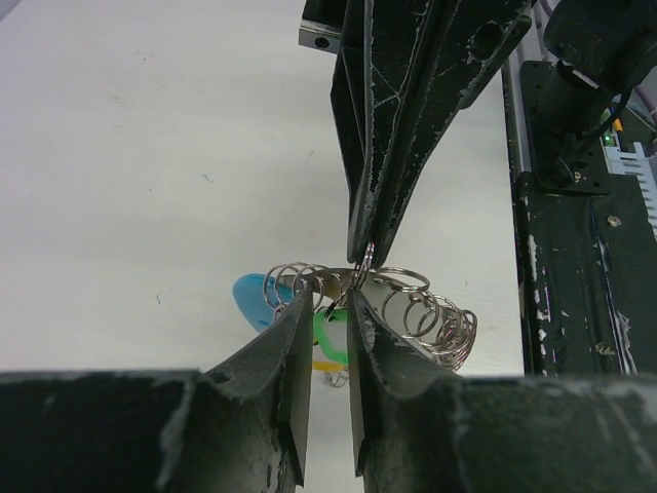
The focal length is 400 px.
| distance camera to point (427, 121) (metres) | 0.120 |
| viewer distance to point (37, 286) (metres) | 0.355 |
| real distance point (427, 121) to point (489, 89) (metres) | 0.412 |
